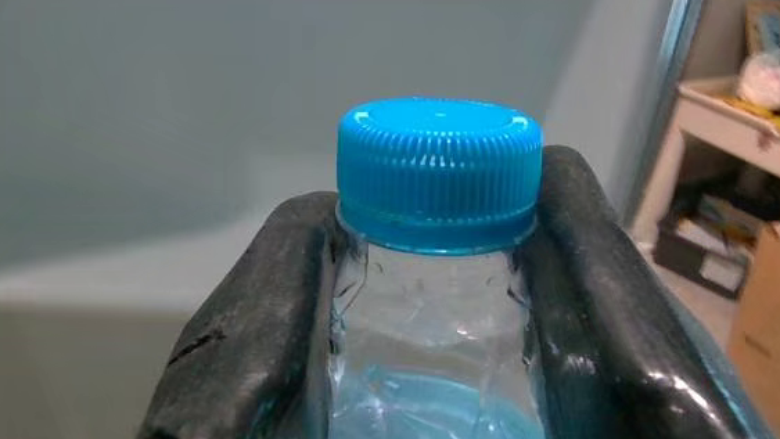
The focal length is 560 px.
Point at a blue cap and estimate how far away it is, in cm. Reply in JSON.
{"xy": [439, 172], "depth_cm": 6.9}
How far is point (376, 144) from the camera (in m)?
0.072
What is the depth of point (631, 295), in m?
0.062
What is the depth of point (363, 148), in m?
0.073
